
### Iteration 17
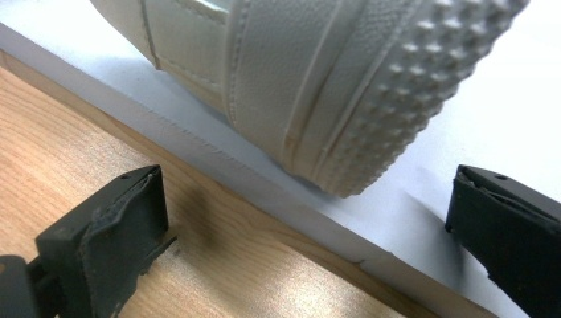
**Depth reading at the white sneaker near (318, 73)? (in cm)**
approx. 4.7 cm

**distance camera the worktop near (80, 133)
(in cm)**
approx. 11.2 cm

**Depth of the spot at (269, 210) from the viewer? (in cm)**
approx. 10.5 cm

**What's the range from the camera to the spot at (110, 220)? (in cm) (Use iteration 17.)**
approx. 6.1 cm

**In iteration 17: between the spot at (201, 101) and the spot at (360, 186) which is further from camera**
the spot at (201, 101)


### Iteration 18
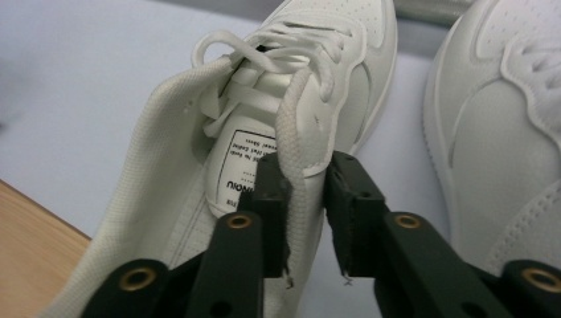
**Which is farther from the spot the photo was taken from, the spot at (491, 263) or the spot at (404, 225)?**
the spot at (491, 263)

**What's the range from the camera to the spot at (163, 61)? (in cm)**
approx. 26.4 cm

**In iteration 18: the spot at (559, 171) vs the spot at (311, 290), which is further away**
the spot at (311, 290)

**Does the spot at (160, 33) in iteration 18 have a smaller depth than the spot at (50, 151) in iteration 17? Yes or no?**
no

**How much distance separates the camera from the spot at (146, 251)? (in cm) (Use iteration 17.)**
approx. 7.3 cm

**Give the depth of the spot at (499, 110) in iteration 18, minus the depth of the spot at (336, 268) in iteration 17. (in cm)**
2.2 cm

